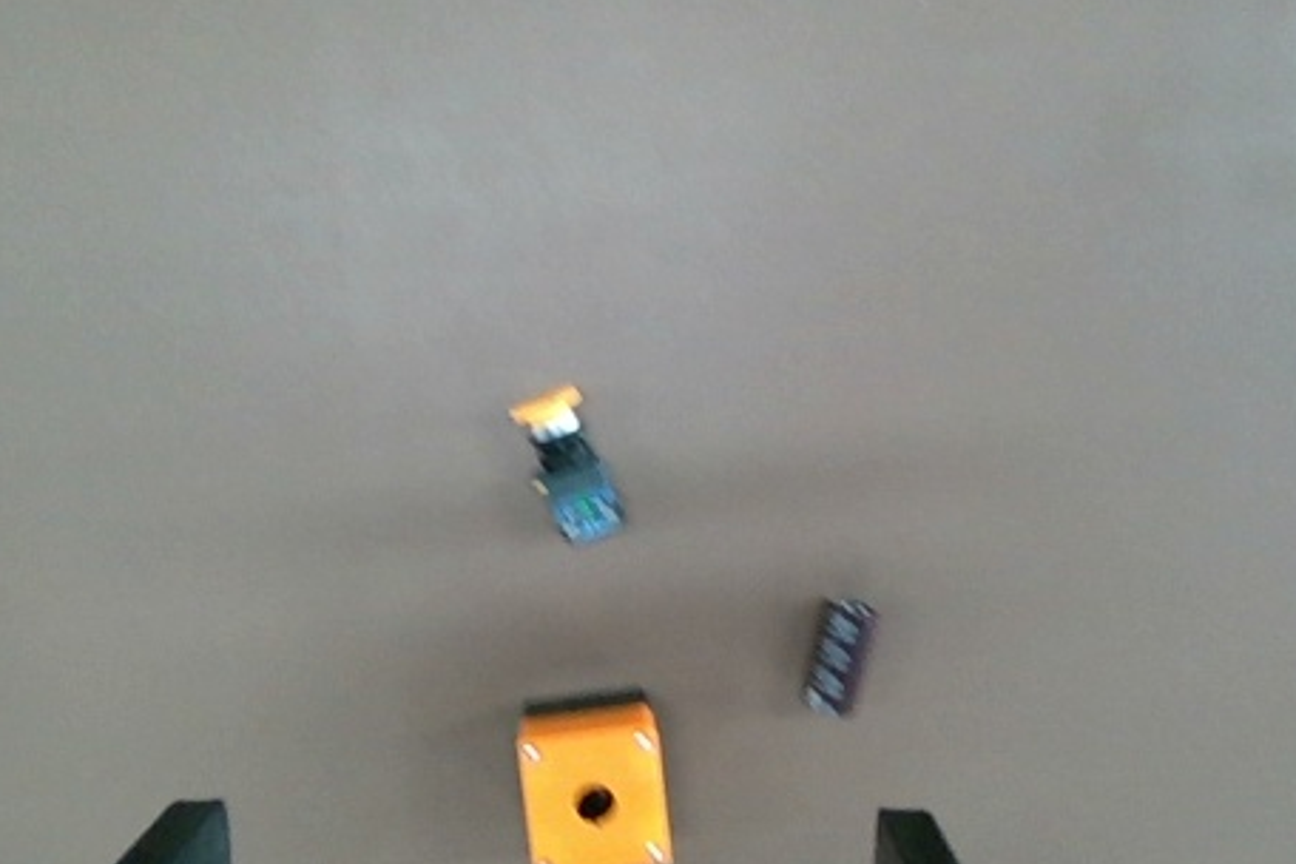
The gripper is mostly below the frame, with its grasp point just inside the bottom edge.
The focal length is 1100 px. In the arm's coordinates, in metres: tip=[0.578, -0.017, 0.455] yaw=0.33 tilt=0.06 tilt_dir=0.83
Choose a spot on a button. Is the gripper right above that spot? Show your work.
Button: pixel (569, 464)
Spot straight below the gripper: (563, 480)
Offset right in the image ≈ 0.004 m
Offset up in the image ≈ 0.008 m
Image right, in the arm's axes = (cos(yaw), sin(yaw)) = (cos(0.33), sin(0.33)) = (0.946, 0.324)
Image up, in the arm's axes = (-sin(yaw), cos(yaw)) = (-0.324, 0.946)
Move = offset right · image right + offset up · image up = 0.004 · (0.946, 0.324) + 0.008 · (-0.324, 0.946) = (0.001, 0.009) m
New position = tip + move = (0.578, -0.017) + (0.001, 0.009) = (0.579, -0.008) m
Distance to move = √(0.001² + 0.009²) = 0.009 m
Lined up (within 0.02 m)? 0.009 < 0.02, so yes
